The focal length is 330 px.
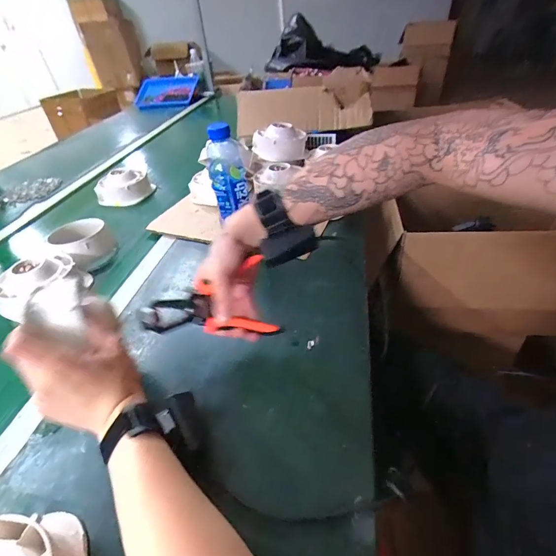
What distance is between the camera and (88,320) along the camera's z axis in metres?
0.358

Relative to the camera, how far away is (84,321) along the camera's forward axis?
1.157 feet

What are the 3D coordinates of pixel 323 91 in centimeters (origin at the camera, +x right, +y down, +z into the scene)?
(14.6, -59.6, 104.4)

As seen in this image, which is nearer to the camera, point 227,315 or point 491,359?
point 227,315

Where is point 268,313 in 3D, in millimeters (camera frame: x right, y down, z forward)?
(-13, 51, 470)

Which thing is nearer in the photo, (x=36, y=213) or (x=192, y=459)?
(x=192, y=459)

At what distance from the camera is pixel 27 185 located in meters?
0.986

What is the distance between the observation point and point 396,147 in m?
0.351

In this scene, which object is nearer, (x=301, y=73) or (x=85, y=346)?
(x=85, y=346)

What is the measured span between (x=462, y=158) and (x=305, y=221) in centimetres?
17.5

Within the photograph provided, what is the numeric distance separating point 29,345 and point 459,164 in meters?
0.448

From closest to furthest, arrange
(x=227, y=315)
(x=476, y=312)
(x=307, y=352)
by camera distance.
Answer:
(x=227, y=315)
(x=307, y=352)
(x=476, y=312)

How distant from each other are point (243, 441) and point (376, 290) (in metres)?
0.600

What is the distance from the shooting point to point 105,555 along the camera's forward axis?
300 millimetres

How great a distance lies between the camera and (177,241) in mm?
704

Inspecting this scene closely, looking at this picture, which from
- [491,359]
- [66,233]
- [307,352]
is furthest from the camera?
[491,359]

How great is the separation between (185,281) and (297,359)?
26.6 centimetres

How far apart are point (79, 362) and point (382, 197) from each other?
372 mm

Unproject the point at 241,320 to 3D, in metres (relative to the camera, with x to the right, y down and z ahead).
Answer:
(-0.048, 0.055, 0.430)

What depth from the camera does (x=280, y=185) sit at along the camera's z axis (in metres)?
0.770

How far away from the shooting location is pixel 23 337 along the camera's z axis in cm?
31.5

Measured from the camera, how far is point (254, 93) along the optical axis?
1.019 metres

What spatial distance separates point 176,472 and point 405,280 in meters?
0.698
